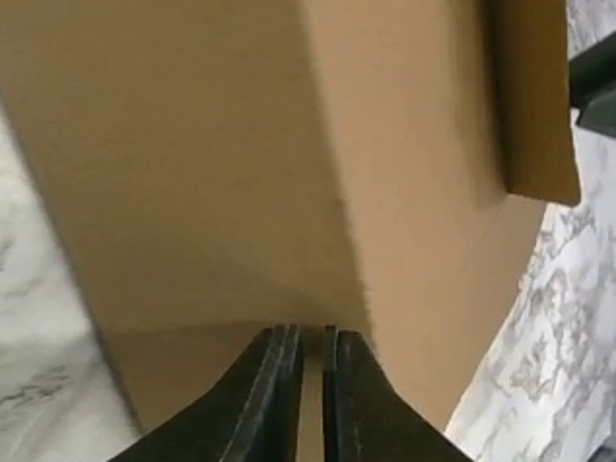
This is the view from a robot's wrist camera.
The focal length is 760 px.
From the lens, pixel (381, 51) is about 25.5 cm away.
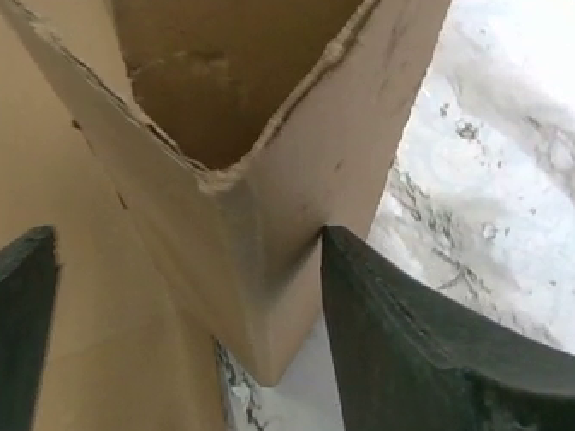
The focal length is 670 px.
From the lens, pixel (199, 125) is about 11.6 cm away.
